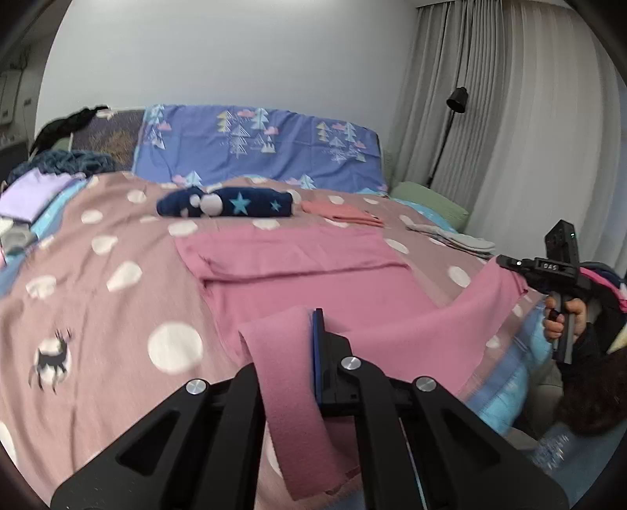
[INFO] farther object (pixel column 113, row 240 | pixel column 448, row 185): Pixel column 448, row 185
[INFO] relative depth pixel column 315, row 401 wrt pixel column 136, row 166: -31.1 inches
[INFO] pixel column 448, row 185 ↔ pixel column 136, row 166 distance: 69.9 inches
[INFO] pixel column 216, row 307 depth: 11.8 inches
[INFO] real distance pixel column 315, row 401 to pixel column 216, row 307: 10.4 inches
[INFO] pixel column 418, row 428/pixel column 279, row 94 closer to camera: Pixel column 418, row 428
